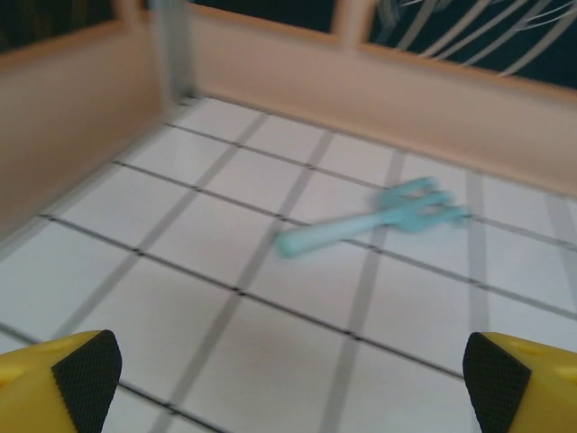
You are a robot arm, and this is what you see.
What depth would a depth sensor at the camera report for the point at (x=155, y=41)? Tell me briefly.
About 51.7cm.
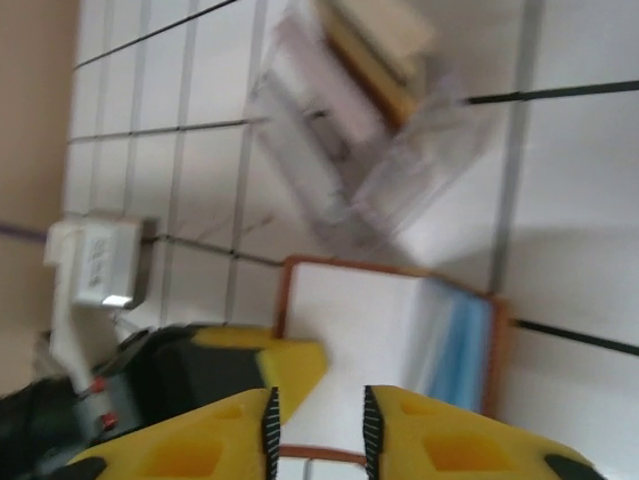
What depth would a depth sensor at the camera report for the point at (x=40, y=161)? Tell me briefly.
About 64.6cm.
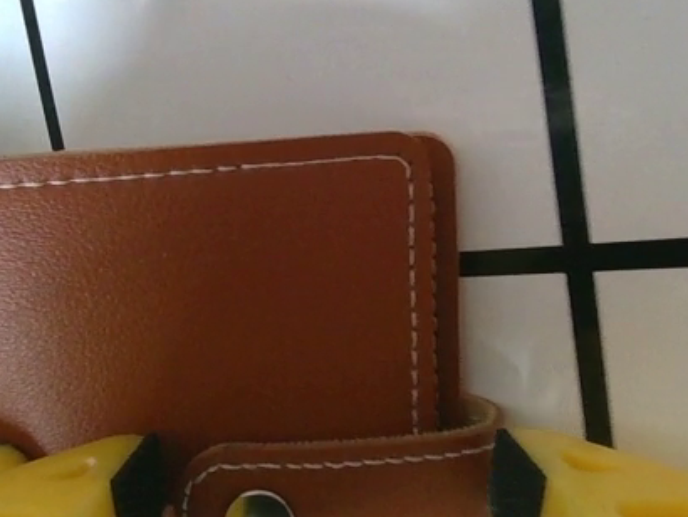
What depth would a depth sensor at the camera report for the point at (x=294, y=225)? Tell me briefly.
About 8.8cm.
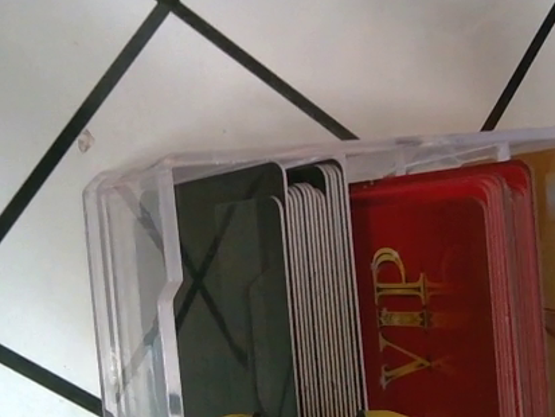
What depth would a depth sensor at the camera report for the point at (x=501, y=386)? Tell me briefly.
About 9.1cm.
